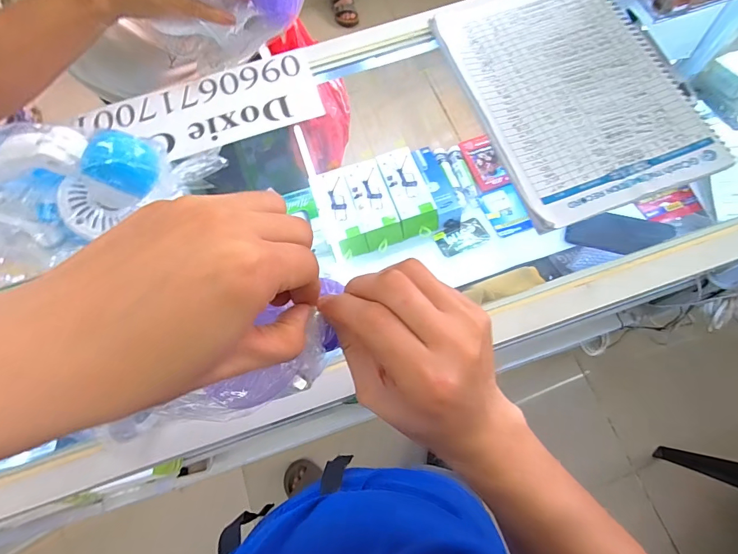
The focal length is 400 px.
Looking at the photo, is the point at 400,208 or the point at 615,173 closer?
the point at 615,173

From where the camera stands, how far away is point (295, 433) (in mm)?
955

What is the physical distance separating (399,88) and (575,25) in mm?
333

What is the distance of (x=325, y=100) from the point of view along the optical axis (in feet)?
2.027

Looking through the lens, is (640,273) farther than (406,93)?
Yes

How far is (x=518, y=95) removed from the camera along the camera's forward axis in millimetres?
432

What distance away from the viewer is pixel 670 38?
2.332ft

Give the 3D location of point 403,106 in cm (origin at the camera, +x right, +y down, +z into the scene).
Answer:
(6.5, -31.4, 73.6)

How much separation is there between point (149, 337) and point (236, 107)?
39.3cm

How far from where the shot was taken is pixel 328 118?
623 mm

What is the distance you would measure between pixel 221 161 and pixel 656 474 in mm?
1537

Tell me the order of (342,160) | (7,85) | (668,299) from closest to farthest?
(7,85) → (342,160) → (668,299)

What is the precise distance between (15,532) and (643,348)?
1.656 meters

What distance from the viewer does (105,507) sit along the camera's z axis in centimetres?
99.1

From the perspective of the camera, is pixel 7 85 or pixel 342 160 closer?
pixel 7 85

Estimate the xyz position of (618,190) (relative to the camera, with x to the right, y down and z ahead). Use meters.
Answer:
(0.245, -0.084, 0.381)

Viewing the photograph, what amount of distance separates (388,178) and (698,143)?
0.423 meters

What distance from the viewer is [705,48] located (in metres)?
0.691

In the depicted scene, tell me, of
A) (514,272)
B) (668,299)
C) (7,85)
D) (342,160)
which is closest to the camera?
(7,85)

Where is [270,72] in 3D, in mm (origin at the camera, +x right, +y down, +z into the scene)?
(-116, -244, 481)

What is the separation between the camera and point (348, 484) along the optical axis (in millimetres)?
464

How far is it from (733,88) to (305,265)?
0.961 meters

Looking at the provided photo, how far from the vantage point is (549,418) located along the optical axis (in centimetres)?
148.7
